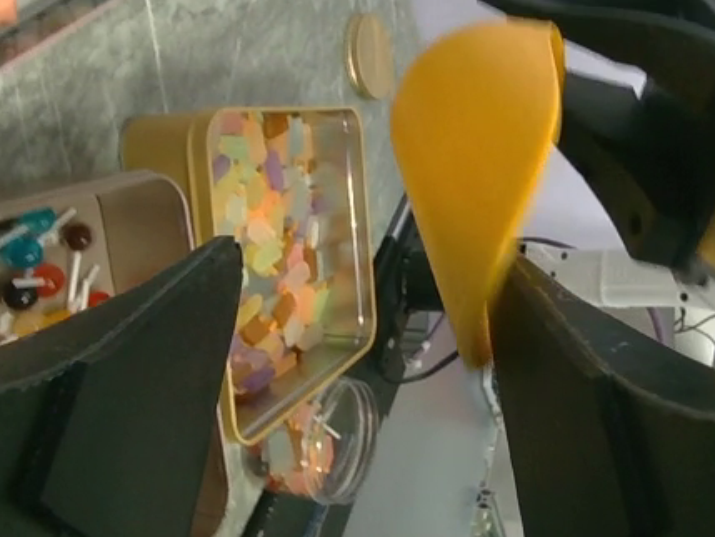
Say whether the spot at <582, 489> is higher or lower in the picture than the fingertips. lower
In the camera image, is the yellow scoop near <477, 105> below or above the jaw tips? above
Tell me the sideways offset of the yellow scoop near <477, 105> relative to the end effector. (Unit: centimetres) right 2.4 centimetres
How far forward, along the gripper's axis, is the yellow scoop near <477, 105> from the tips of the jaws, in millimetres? about 14 millimetres
